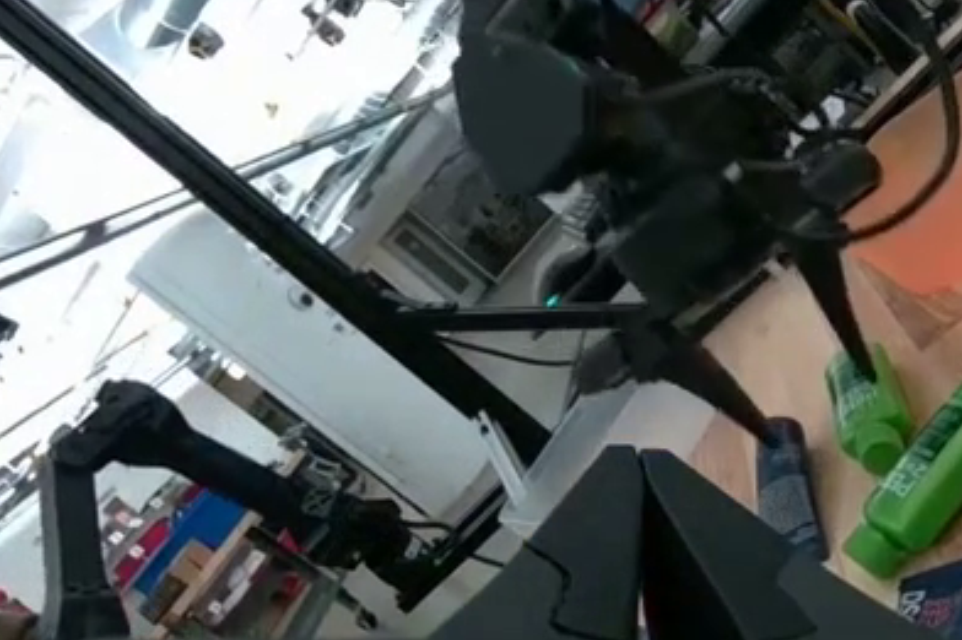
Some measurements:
With the camera turning leftward, would whatever is at the centre of the current view leave the shot earlier or later than the green Pert bottle at column 874, row 425?
(a) later
(b) earlier
Answer:
(a)
After a quarter turn to the left, which edge would the green Pert bottle at column 874, row 425 be closer to, the top or bottom?
(a) top
(b) bottom
Answer:
(a)
